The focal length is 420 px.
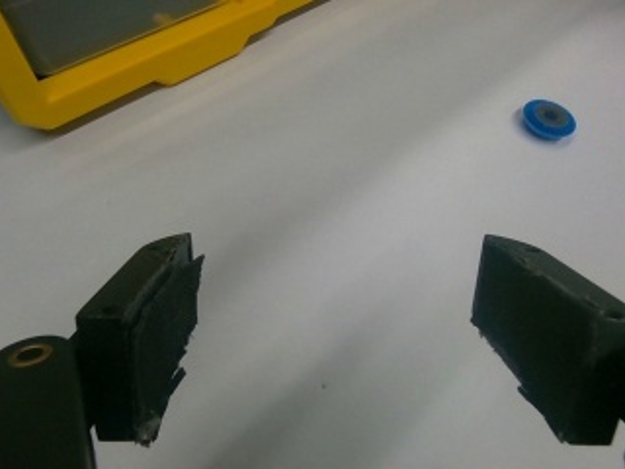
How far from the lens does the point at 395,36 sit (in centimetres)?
28.1

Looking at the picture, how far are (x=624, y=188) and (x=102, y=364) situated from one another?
0.26 metres

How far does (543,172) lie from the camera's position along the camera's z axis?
0.23 meters

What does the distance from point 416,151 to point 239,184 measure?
97 millimetres

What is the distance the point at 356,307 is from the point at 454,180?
0.09m

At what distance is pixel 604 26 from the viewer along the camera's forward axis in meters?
0.31

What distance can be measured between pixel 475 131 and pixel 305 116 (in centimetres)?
9.6

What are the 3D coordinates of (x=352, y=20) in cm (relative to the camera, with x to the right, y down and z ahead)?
(2.7, -14.5, 28.7)

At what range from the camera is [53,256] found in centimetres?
18.0

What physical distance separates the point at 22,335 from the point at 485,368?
0.18 metres

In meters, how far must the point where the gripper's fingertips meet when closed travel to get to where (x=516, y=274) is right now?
0.04

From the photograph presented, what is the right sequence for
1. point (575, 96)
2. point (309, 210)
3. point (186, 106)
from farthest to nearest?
point (575, 96), point (186, 106), point (309, 210)

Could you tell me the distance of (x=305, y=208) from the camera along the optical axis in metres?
0.20

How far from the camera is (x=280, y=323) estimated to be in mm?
173

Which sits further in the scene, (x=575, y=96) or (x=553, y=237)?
(x=575, y=96)

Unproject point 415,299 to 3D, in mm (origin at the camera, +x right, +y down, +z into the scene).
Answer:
(44, 28, 183)

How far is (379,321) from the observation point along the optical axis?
177 millimetres

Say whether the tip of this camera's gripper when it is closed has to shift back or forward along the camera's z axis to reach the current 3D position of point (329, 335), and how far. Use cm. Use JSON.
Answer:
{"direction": "forward", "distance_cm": 5.9}

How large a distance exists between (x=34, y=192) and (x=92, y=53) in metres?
0.07

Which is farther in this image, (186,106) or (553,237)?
(186,106)

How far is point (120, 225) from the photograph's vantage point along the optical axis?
0.626ft

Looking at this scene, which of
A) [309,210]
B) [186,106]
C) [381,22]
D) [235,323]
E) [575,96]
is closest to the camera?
[235,323]

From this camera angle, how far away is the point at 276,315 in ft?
0.57

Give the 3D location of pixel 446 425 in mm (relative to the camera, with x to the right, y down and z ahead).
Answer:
(49, 70, 157)

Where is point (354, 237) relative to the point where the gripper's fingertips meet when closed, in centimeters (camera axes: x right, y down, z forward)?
(1.3, -0.5, 8.5)

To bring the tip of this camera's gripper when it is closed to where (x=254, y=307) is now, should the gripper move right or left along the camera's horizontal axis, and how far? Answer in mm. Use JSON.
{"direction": "left", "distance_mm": 31}
